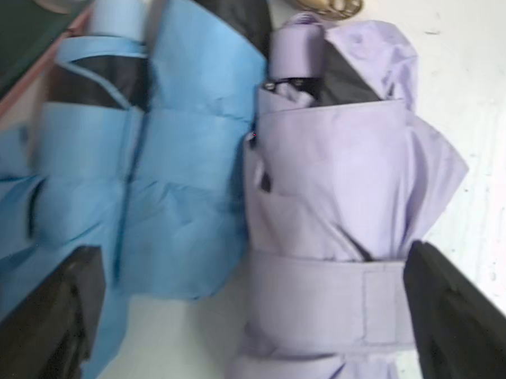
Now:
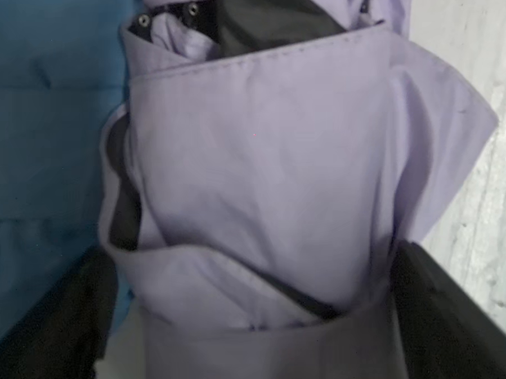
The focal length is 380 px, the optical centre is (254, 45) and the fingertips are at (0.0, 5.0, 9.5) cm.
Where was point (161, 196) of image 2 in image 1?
[280, 178]
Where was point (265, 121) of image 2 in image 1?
[340, 142]
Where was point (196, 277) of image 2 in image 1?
[300, 220]
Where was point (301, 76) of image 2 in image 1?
[360, 120]
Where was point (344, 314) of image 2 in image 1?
[377, 261]
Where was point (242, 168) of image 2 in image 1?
[327, 165]
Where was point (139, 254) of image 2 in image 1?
[273, 196]
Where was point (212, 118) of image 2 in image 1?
[312, 137]
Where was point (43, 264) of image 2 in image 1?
[204, 216]
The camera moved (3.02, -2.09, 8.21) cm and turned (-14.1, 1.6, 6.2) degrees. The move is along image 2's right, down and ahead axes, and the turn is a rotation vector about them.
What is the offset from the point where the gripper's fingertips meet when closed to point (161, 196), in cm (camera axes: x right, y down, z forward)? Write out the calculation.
In image 1: (280, 178)
Lens distortion: small
Without the rotation = (280, 178) rotated by (14.1, -1.6, -6.2) degrees = (277, 77)
Disparity in y = 77 - 196 = -119 px
Pixels from centre = 77 - 45 = 32 px
Depth = (focal length * move down - pixels from centre * move ahead) / disparity = (380 * (-2.09) - 32 * 8.21) / (-119) = (-794.2 - 262.72) / (-119) = -1056.92 / (-119) = 8.9 cm
Right of the camera ≈ -2.2 cm
Down from the camera ≈ 3.3 cm
From the fingertips = (right, down, depth) - fingertips = (-2.2, 3.3, 8.9) - (0.0, 5.0, 9.5) = (-2.2, -1.7, -0.6) cm
Between the fingers? no
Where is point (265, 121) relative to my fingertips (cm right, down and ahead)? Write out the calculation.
In image 1: (340, 142)
Lens distortion: small, but non-square pixels can throw off triangulation
Depth by eye ≈ 7.6 cm
Right of the camera = (x - centre x) * depth / focal length = (265 - 254) * 7.6 / 380 = 0.2 cm
Down from the camera = (y - centre y) * depth / focal length = (121 - 45) * 7.6 / 380 = 1.5 cm
From the fingertips = (right, down, depth) - fingertips = (0.2, 1.5, 7.6) - (0.0, 5.0, 9.5) = (0.2, -3.5, -1.9) cm
Between the fingers? no
